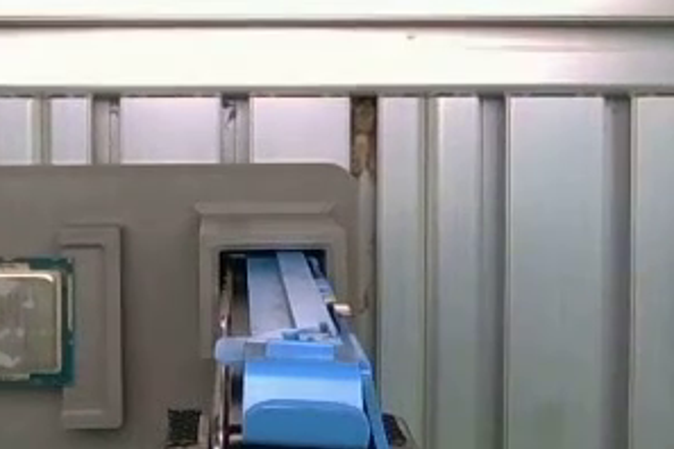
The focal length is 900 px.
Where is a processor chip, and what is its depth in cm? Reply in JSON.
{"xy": [7, 307], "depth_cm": 25.6}
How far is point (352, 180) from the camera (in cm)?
27.3
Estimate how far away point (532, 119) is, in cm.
28.0
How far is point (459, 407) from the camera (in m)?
0.28
